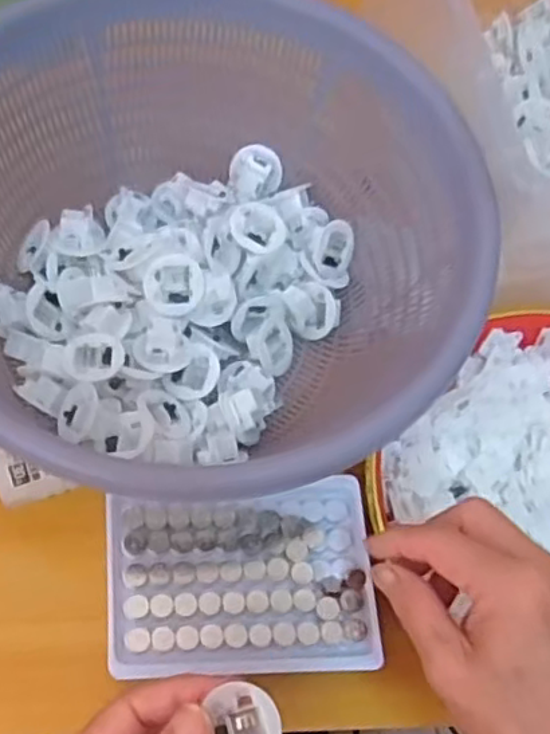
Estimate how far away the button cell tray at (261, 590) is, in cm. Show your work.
Endpoints: (107, 597), (375, 597)
Actual size ~ 13.2 cm
Size in pixels = 375 - 107 = 268 px
Focal length ~ 780 px
Depth = focal length * actual size / size in pixels = 780 * 13.2 / 268 = 38.4 cm
